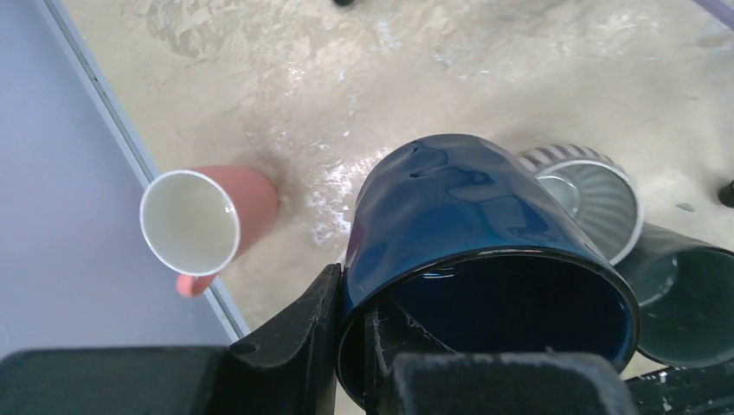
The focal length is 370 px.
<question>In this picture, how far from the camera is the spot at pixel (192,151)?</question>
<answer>about 37.3 cm</answer>
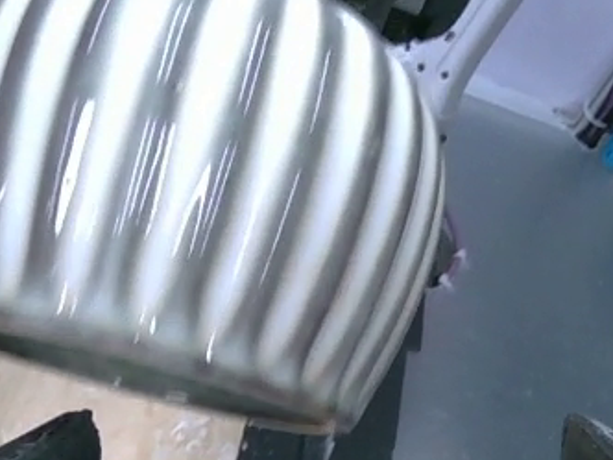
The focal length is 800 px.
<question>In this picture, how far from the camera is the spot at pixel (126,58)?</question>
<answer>about 11.8 cm</answer>
